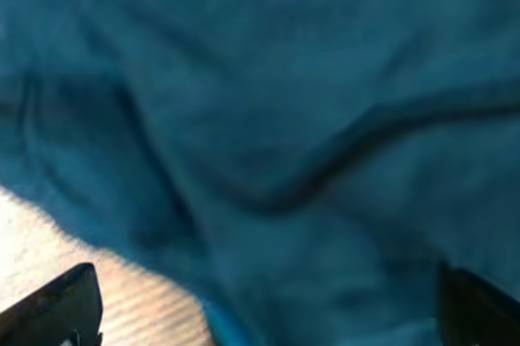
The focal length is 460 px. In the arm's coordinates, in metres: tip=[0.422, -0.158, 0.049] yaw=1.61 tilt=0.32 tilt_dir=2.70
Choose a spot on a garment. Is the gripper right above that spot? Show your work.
Garment: at (353, 74)
Spot straight below the gripper: (273, 272)
Gap right in the image ≈ 0.019 m
Gap up in the image ≈ 0.043 m
Image right, in the arm's axes = (cos(yaw), sin(yaw)) = (cos(1.61), sin(1.61)) = (-0.039, 0.999)
Image up, in the arm's axes = (-sin(yaw), cos(yaw)) = (-0.999, -0.039)
Move = gap right × image right + gap up × image up = 0.019 × (-0.039, 0.999) + 0.043 × (-0.999, -0.039) = (-0.044, 0.017) m
Goal = tip + move = (0.422, -0.158) + (-0.044, 0.017) = (0.378, -0.141) m
Length of the move = √((-0.044)² + 0.017²) = 0.047 m
Lined up (within 0.02 m)? 0.047 ≥ 0.02, so no
